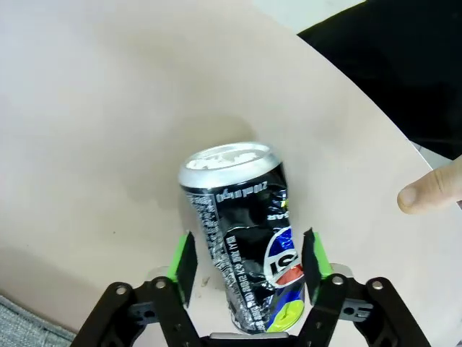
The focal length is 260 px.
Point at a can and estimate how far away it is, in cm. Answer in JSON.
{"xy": [234, 186], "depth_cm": 10.9}
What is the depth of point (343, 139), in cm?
16.8
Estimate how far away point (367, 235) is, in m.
0.198
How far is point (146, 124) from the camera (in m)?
0.141
